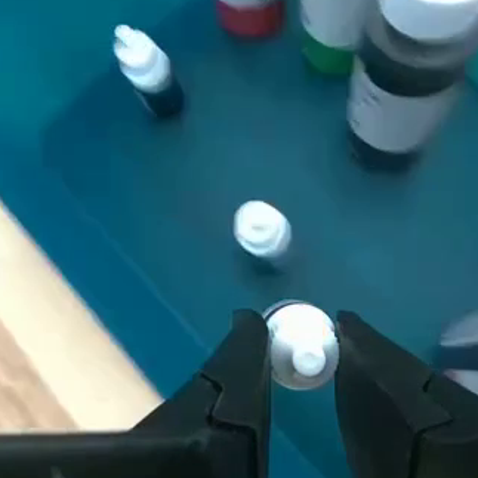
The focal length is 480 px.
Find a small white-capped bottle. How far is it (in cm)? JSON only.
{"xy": [144, 59], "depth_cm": 18.6}
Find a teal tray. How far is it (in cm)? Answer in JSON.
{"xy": [122, 185], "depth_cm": 22.0}
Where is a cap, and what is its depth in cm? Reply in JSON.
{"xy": [434, 8], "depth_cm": 11.5}
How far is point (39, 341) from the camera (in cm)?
20.9
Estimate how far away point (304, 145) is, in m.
0.21
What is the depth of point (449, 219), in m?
0.20
